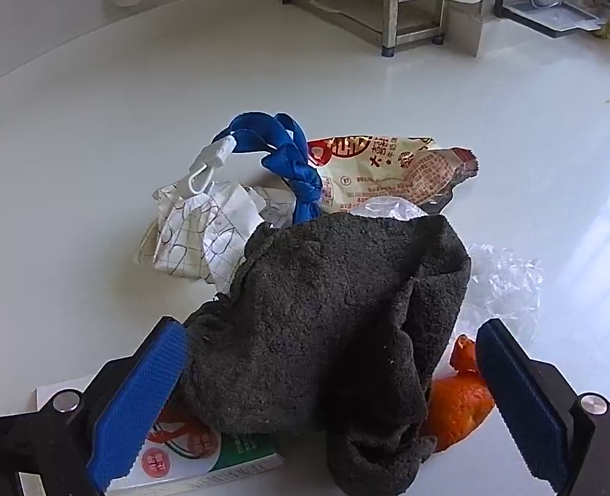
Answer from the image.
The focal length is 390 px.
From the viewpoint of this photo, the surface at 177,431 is 126 millimeters away.
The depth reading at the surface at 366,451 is 106 millimeters.
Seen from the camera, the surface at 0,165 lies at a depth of 280 millimeters.
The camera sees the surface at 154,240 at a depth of 175 millimeters.
